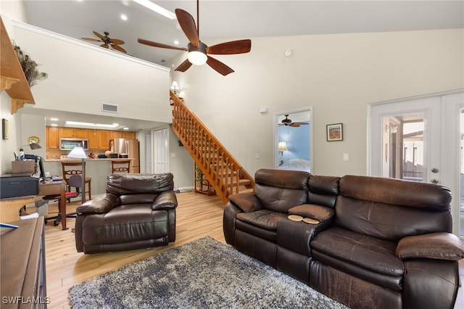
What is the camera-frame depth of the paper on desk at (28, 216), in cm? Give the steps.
Opposite edges: (20, 219), (39, 214)
Physical span parallel to the image plane ≈ 25.7 cm
Span in pixels = √((39 − 20)² + (219 − 214)²) = 20 px
Focal length ≈ 200 px
Distance = focal length × physical span / span in pixels = 200 × 25.7 / 20 = 257.0 cm
